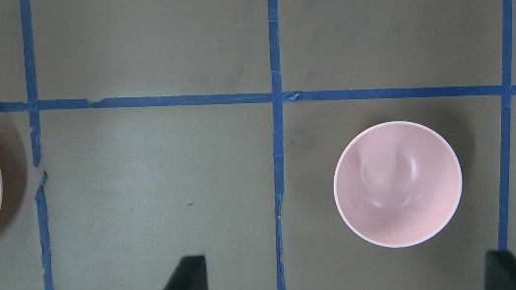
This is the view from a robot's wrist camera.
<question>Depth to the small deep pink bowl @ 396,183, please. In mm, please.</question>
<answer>474 millimeters.</answer>
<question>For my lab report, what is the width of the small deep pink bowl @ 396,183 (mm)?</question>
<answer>118 millimeters.</answer>
